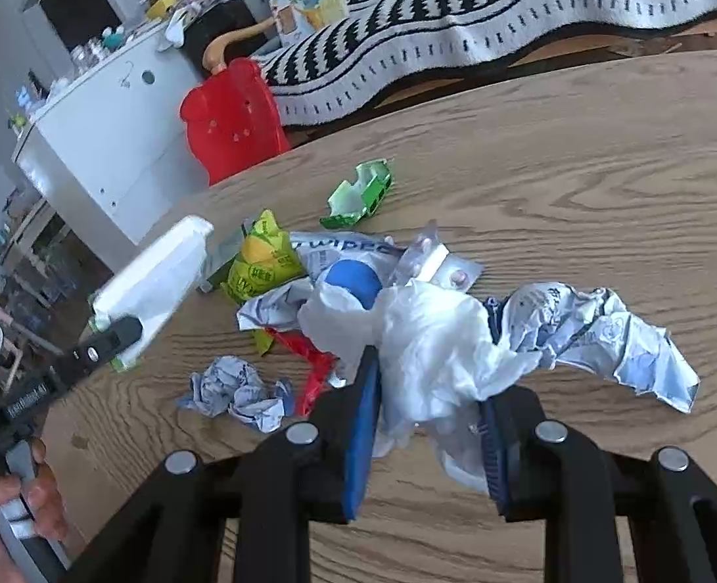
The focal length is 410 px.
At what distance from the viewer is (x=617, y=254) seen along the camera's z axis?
0.188m

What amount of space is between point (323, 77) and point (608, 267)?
932mm

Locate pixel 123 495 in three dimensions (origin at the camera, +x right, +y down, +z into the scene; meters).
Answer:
(-0.217, 0.182, 0.282)

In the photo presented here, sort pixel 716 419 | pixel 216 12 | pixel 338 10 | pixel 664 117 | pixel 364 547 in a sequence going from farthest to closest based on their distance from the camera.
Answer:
pixel 216 12
pixel 338 10
pixel 664 117
pixel 364 547
pixel 716 419

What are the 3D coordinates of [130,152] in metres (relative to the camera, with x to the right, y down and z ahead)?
(-0.857, -0.475, 1.246)

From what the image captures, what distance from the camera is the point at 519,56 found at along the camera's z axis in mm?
730

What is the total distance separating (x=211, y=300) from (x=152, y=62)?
4.923 ft

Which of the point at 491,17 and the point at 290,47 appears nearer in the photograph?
the point at 491,17

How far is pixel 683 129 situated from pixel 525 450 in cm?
28.4

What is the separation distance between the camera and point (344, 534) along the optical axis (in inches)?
6.98

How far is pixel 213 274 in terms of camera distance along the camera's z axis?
0.385m

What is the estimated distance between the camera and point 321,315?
0.151m

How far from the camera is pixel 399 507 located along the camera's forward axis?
0.567ft

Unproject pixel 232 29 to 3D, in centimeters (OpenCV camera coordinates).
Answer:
(-59.0, -108.9, 141.0)

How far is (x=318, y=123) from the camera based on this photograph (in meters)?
1.020

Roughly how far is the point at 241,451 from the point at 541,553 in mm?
190

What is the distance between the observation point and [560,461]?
0.215 ft

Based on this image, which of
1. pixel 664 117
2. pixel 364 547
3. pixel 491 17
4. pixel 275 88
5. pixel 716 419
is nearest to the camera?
pixel 716 419

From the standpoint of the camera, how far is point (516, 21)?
67.2 centimetres

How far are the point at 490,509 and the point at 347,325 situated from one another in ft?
0.338

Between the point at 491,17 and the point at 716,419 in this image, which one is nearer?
the point at 716,419

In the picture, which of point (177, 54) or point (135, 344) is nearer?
point (135, 344)

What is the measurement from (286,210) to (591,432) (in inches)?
14.08
